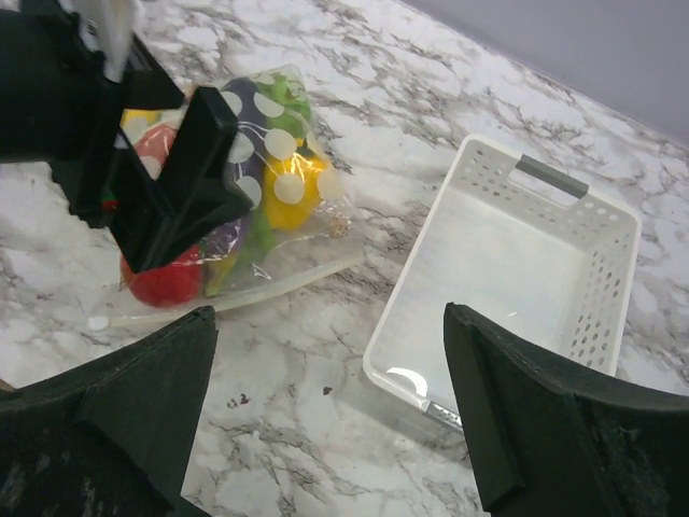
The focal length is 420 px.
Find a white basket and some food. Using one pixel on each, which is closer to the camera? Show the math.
White basket: pixel (542, 264), depth ≈ 50.1 cm
Food: pixel (168, 285), depth ≈ 34.5 cm
Comparison: 34.5 < 50.1
Closer: food
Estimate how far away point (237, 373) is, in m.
0.407
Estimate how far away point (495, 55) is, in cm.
64.4
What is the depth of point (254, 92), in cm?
38.6
